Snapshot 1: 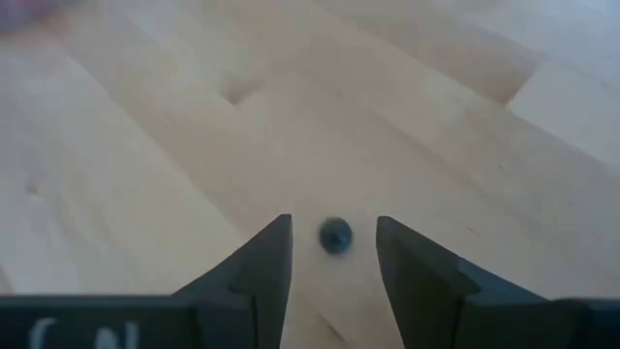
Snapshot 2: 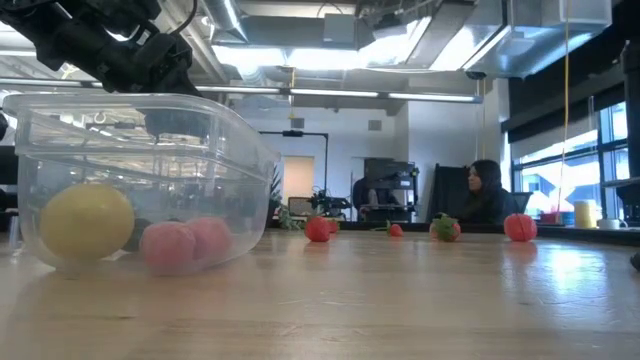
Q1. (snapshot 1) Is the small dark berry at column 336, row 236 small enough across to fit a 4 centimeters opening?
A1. yes

